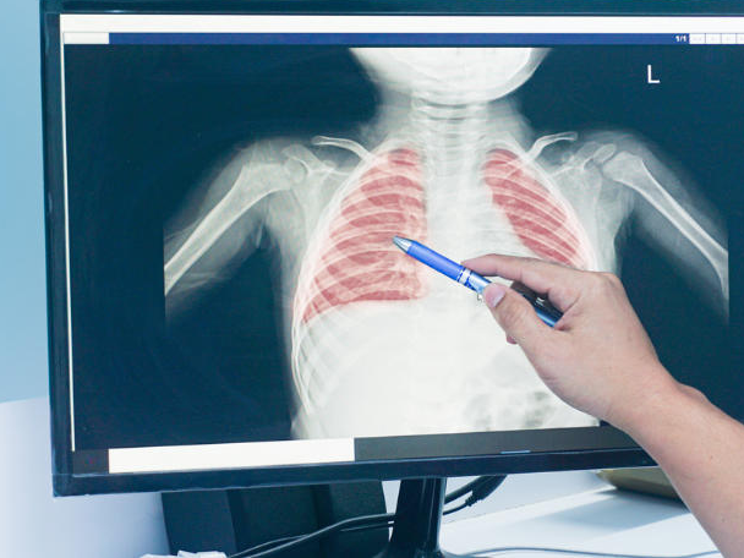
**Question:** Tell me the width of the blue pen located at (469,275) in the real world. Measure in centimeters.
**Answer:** Close to 1.2cm.

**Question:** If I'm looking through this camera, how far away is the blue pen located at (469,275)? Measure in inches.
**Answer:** Estimated at 39.8in.

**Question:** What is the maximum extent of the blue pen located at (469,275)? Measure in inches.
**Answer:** Looks like 5.2in.

